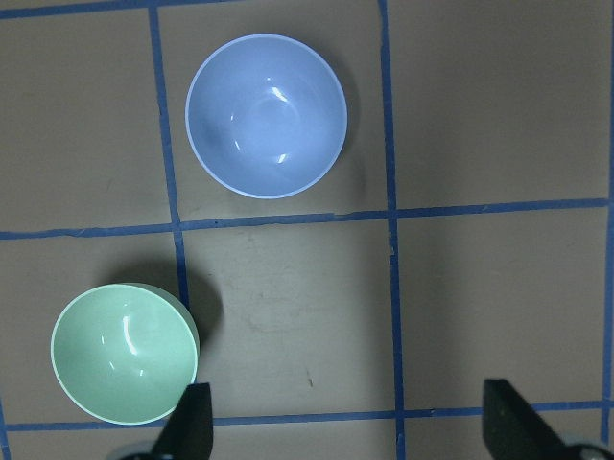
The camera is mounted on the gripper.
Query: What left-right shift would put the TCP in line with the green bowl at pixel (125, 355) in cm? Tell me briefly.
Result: 22.6 centimeters to the left, roughly.
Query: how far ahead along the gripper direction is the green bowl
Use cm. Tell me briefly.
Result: Looks like 33.5 centimeters.
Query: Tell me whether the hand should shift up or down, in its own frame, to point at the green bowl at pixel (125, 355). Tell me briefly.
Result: The gripper should go down.
